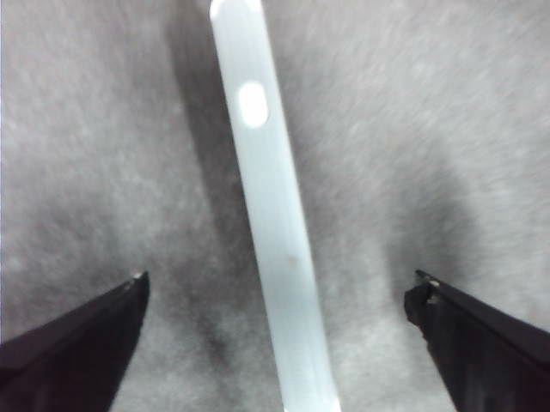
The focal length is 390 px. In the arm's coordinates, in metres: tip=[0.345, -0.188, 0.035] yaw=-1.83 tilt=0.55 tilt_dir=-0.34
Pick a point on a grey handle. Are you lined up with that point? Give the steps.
Grey handle: at (276, 257)
Spot straight below the gripper: (283, 299)
Gap right in the picture ≈ -0.003 m
Gap up in the picture ≈ 0.014 m
Picture right, in the arm's axes = (cos(yaw), sin(yaw)) = (cos(-1.83), sin(-1.83)) = (-0.256, -0.967)
Picture up, in the arm's axes = (-sin(yaw), cos(yaw)) = (0.967, -0.256)
Move = gap right × picture right + gap up × picture up = -0.003 × (-0.256, -0.967) + 0.014 × (0.967, -0.256) = (0.014, -0.001) m
Goal = tip + move = (0.345, -0.188) + (0.014, -0.001) = (0.359, -0.189) m
Length of the move = √(0.014² + (-0.001)²) = 0.014 m
Lined up (within 0.02 m)? 0.014 < 0.02, so yes
